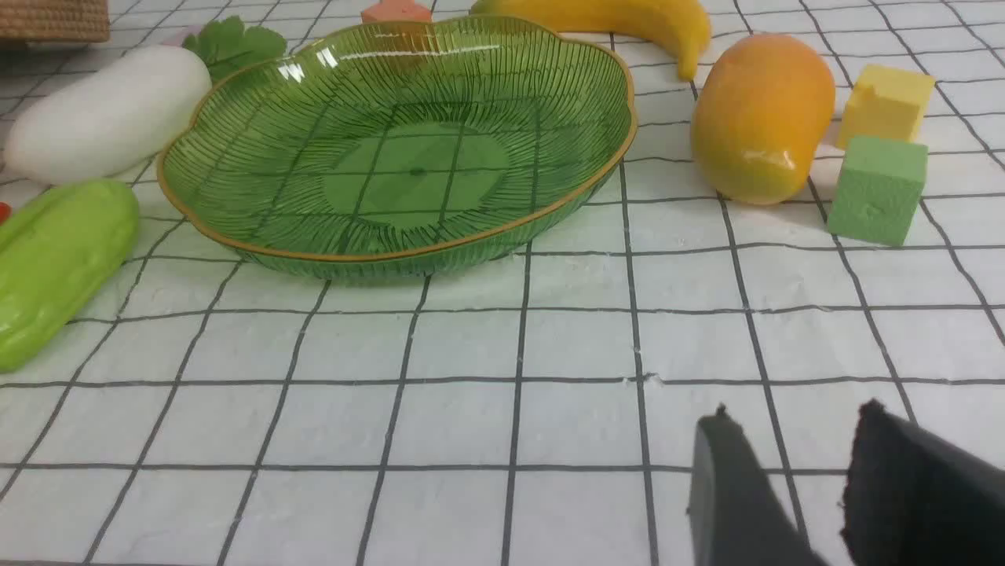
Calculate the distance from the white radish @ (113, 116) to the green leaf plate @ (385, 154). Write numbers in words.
fifteen centimetres
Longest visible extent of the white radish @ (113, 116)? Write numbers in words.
twelve centimetres
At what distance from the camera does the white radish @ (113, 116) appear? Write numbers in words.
forty-one centimetres
